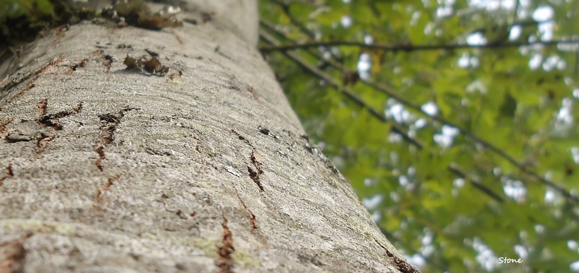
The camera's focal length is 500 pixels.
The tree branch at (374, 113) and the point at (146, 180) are 120.6 cm apart.
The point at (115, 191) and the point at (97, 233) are 4.5 cm apart.
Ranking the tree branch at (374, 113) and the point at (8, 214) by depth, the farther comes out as the tree branch at (374, 113).
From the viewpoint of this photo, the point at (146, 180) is 37.0 cm away.
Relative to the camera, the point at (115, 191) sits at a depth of 35.2 cm.
